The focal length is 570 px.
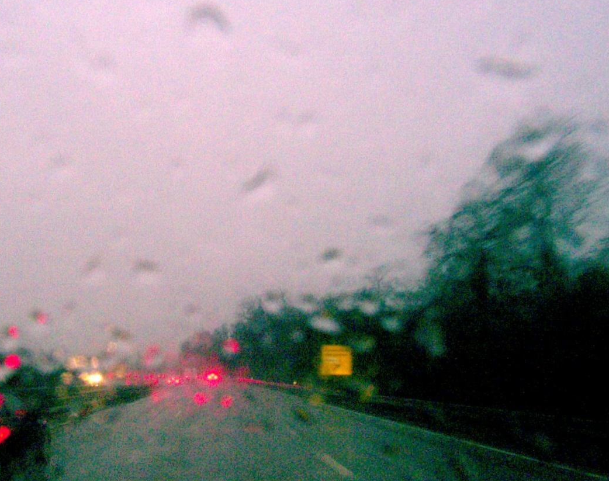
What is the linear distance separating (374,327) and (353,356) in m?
2.63

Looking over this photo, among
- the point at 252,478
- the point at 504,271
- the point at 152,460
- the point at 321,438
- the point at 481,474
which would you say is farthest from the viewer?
the point at 321,438

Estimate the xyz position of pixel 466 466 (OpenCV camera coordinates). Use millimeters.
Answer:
(2770, 3783, 9696)

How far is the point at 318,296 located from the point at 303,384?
6.78 meters

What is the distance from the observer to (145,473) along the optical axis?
8250 mm

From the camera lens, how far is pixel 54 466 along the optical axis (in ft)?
28.8

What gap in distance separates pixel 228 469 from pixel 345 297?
35891mm

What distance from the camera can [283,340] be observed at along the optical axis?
4382 cm

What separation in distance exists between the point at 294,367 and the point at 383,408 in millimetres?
7257

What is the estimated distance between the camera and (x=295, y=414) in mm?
42586

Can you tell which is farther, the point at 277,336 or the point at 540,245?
the point at 277,336

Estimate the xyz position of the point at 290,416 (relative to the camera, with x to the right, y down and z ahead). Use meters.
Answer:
(-0.91, 13.11, 42.46)

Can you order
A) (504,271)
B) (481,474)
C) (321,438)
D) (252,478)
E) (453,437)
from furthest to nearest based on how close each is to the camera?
(321,438)
(504,271)
(453,437)
(481,474)
(252,478)

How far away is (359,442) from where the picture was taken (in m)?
41.9

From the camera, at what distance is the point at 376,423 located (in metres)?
42.3

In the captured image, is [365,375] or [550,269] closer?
[550,269]

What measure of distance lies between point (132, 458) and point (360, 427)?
34.8 metres

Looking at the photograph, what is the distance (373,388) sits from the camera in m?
43.0

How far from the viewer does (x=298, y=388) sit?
43.1 meters

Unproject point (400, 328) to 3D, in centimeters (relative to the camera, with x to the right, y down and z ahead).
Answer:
(707, 650, 4380)

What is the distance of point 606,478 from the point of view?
890 cm

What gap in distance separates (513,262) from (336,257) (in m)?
12.2

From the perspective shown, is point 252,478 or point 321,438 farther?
point 321,438
